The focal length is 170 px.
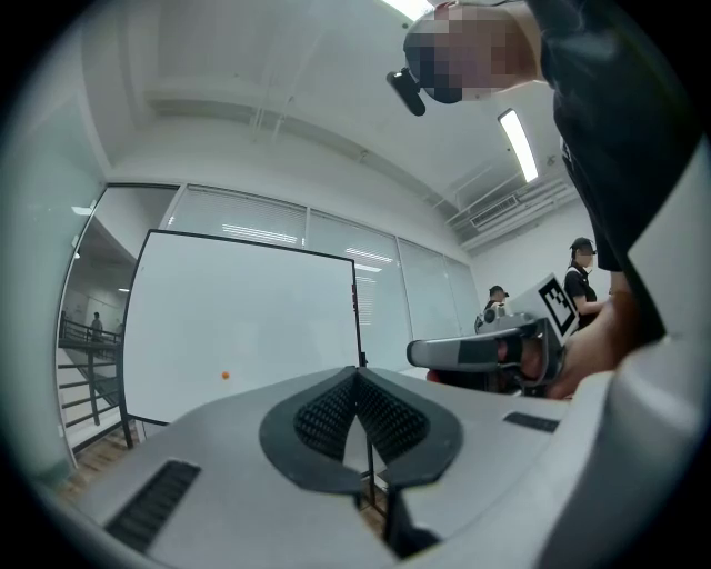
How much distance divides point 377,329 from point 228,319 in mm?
1144

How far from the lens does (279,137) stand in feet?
5.084

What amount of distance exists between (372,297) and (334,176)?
4.955 ft

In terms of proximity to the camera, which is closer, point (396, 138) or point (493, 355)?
point (493, 355)

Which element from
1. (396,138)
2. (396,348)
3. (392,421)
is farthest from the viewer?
(396,138)

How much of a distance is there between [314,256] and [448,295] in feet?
6.886

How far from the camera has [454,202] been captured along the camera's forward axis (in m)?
2.690

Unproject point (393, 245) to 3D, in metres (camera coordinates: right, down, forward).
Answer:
(0.458, -0.469, 1.948)

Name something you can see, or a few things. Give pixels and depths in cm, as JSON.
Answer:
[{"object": "whiteboard", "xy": [239, 335], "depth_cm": 65.4}, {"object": "small orange magnet", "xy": [224, 377], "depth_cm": 56.4}]

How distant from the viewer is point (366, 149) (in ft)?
6.389

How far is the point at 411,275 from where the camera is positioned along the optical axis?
1.945 m

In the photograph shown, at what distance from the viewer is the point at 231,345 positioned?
2.046 feet

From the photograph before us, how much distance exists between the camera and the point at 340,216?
5.325 ft

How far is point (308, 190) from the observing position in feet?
5.063

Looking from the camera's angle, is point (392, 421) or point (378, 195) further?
point (378, 195)

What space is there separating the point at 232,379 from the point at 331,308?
0.602 metres

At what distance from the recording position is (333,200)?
66.13 inches

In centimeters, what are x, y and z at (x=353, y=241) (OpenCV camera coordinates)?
(-1.7, -42.4, 164.1)
